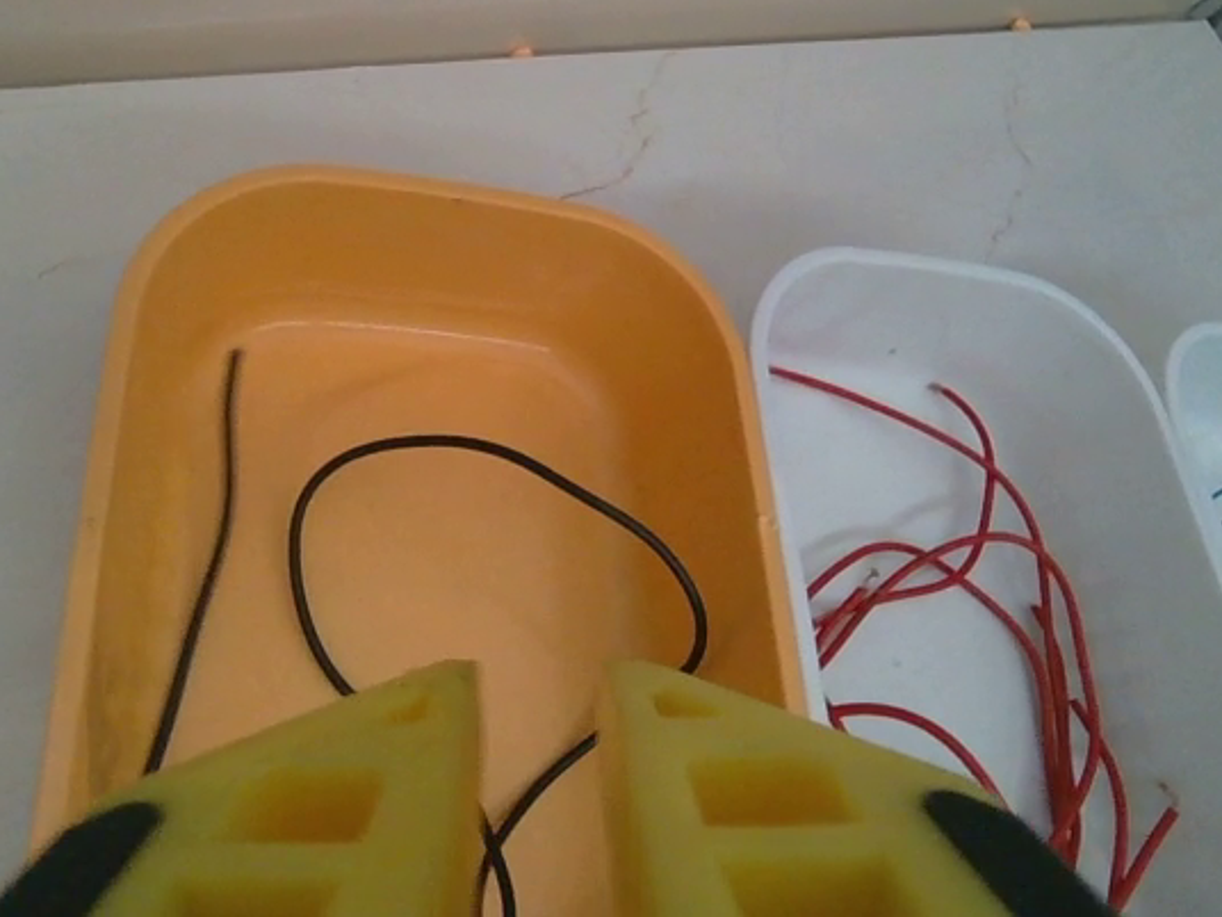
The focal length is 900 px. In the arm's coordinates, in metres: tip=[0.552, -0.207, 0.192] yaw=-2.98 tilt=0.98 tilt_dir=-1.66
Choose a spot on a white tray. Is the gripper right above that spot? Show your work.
White tray: pixel (876, 322)
Going straight down, the gripper lands at: (327, 790)
Offset right in the image ~ 0.176 m
Offset up in the image ~ 0.152 m
Image right, in the arm's axes = (cos(yaw), sin(yaw)) = (cos(-2.98), sin(-2.98)) = (-0.987, -0.161)
Image up, in the arm's axes = (-sin(yaw), cos(yaw)) = (0.161, -0.987)
Move = offset right * image right + offset up * image up = 0.176 * (-0.987, -0.161) + 0.152 * (0.161, -0.987) = (-0.149, -0.178) m
Goal = tip + move = (0.552, -0.207) + (-0.149, -0.178) = (0.403, -0.385) m
Length of the move = sqrt((-0.149)**2 + (-0.178)**2) = 0.232 m
Lined up (within 0.02 m)? 0.232 >= 0.02, so no
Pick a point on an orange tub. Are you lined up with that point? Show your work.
Orange tub: pixel (390, 304)
Going straight down, the gripper lands at: (327, 790)
Offset right in the image ~ 0.004 m
Offset up in the image ~ 0.137 m
Image right, in the arm's axes = (cos(yaw), sin(yaw)) = (cos(-2.98), sin(-2.98)) = (-0.987, -0.161)
Image up, in the arm's axes = (-sin(yaw), cos(yaw)) = (0.161, -0.987)
Move = offset right * image right + offset up * image up = 0.004 * (-0.987, -0.161) + 0.137 * (0.161, -0.987) = (0.018, -0.136) m
Goal = tip + move = (0.552, -0.207) + (0.018, -0.136) = (0.570, -0.343) m
Length of the move = sqrt(0.018**2 + (-0.136)**2) = 0.137 m
Lined up (within 0.02 m)? 0.137 >= 0.02, so no
